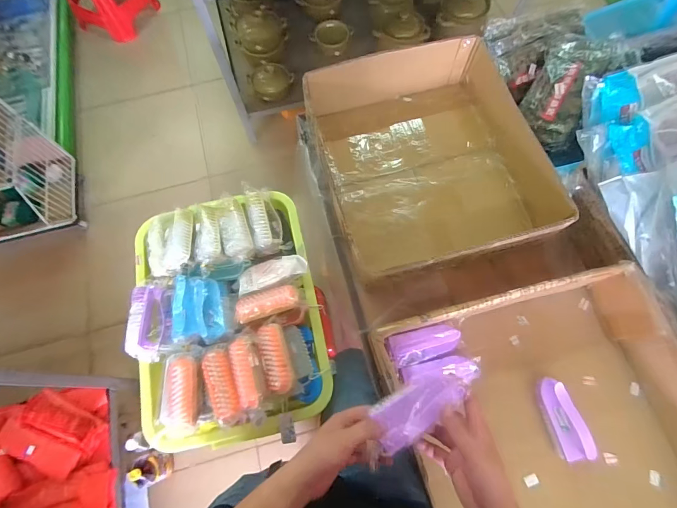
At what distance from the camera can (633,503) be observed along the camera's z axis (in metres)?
0.638

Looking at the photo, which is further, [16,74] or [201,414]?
[16,74]

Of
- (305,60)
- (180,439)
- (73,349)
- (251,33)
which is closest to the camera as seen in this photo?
(180,439)

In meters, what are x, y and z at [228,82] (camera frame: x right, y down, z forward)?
(-0.446, -0.697, 1.455)

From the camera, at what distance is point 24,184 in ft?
4.586

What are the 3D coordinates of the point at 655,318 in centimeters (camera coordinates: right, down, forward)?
(55.8, 11.4, 62.9)

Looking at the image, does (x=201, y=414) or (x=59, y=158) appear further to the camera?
(x=59, y=158)

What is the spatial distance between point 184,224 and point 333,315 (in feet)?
2.702

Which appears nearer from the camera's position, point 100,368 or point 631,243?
point 631,243

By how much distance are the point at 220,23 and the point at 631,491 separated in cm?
225.4

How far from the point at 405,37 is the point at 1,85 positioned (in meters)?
1.873

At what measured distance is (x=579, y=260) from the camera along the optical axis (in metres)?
0.790

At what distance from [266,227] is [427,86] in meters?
0.555

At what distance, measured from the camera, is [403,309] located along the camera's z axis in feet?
2.470

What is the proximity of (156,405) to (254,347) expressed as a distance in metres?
0.226

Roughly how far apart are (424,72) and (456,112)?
5.44 inches

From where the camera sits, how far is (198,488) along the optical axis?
1302mm

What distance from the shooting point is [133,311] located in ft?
2.278

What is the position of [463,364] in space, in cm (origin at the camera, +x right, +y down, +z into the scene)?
(22.8, 20.1, 65.3)

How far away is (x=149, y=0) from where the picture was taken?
212.8 centimetres

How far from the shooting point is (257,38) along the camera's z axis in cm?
161.1

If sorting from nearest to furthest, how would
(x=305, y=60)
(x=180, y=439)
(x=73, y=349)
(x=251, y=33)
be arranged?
(x=180, y=439)
(x=73, y=349)
(x=251, y=33)
(x=305, y=60)

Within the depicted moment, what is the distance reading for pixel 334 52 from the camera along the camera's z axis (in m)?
1.697
